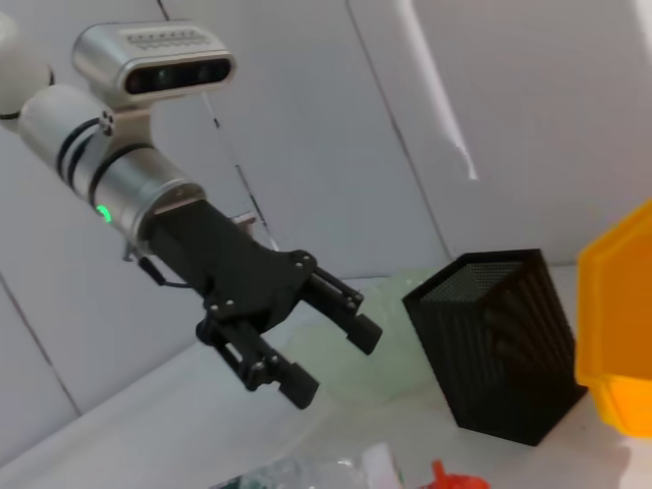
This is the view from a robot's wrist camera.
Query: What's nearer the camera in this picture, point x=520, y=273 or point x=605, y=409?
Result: Point x=605, y=409
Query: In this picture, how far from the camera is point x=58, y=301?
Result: 92.9 cm
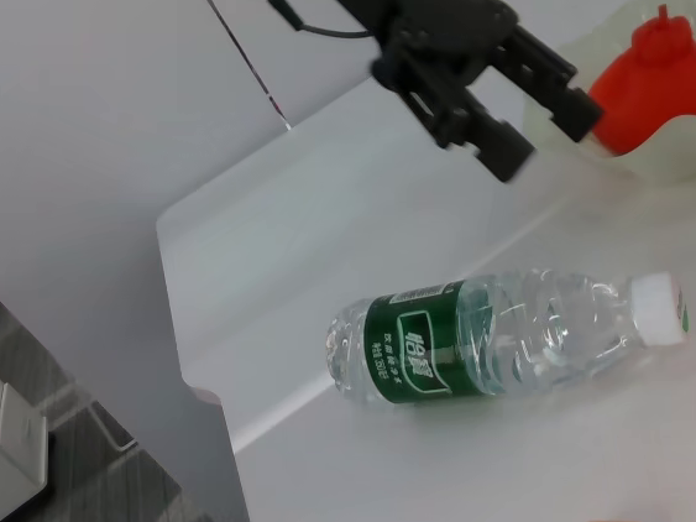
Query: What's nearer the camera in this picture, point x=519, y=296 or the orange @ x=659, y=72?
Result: Point x=519, y=296
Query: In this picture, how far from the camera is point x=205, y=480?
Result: 113.5 cm
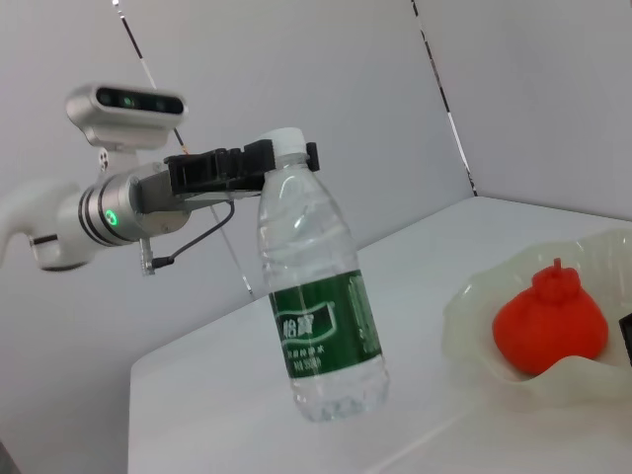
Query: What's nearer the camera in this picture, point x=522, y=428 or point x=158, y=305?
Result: Point x=522, y=428
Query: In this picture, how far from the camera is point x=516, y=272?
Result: 57.0 cm
